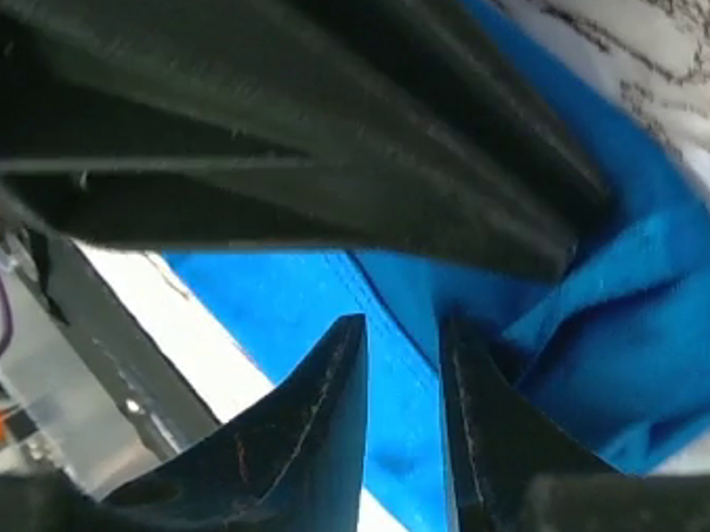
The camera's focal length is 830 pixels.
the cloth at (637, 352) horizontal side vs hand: Right
